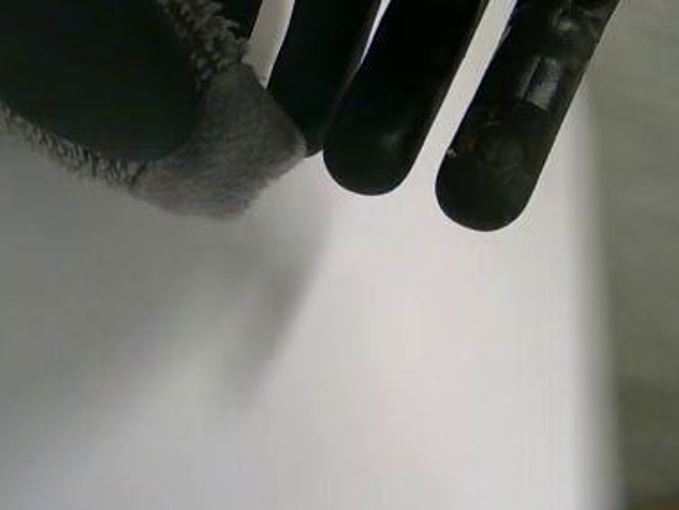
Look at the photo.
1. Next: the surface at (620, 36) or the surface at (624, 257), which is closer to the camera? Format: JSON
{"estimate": "surface at (620, 36)"}
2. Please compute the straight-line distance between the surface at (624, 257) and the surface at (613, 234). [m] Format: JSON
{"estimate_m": 0.031}
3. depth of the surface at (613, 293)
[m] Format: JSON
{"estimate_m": 0.771}
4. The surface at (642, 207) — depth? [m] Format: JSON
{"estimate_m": 0.710}
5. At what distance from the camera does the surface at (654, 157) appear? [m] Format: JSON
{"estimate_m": 0.679}
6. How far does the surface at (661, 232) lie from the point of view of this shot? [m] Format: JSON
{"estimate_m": 0.723}
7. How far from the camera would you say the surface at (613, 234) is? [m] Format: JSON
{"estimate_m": 0.735}
